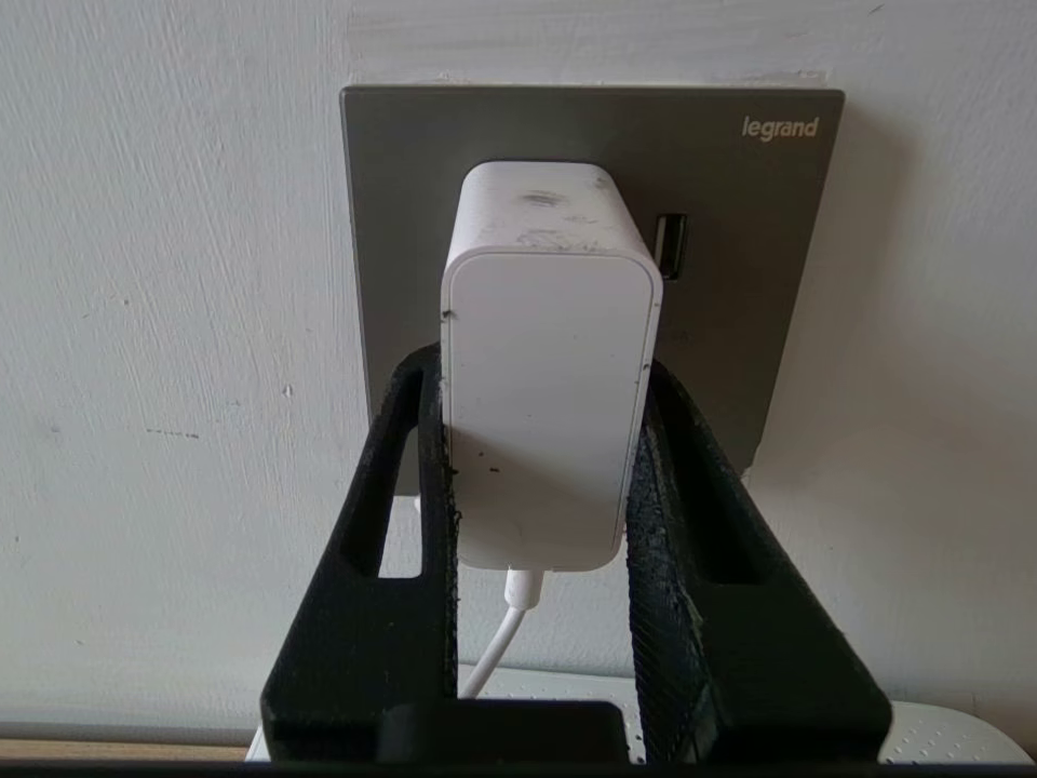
<question>Now find how far the white adapter at pixel 549,369 is from the dark grey wall socket at pixel 752,217.</question>
<answer>59 mm</answer>
<question>Jaw opening for the white adapter at pixel 549,369?</question>
<answer>30 mm</answer>
<question>What is the maximum extent of the white adapter at pixel 549,369?</question>
<answer>71 mm</answer>
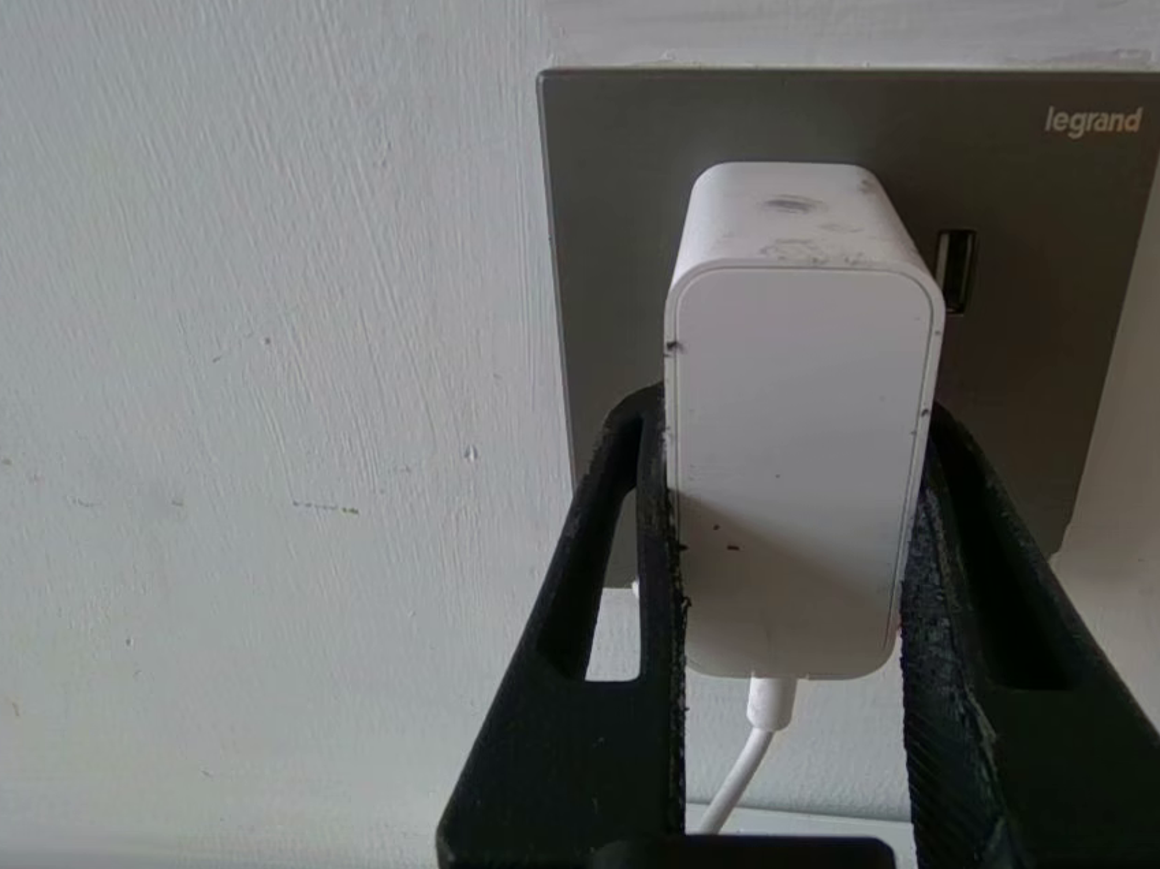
<question>Now find how far the white adapter at pixel 801,416 is from the dark grey wall socket at pixel 1056,293.</question>
<answer>59 mm</answer>
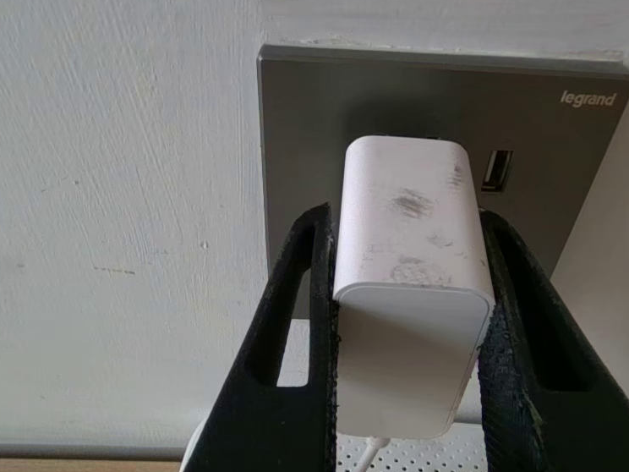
<question>Now find how far the adapter at pixel 407,229 is from the wall socket at pixel 530,128.</question>
<answer>51 mm</answer>
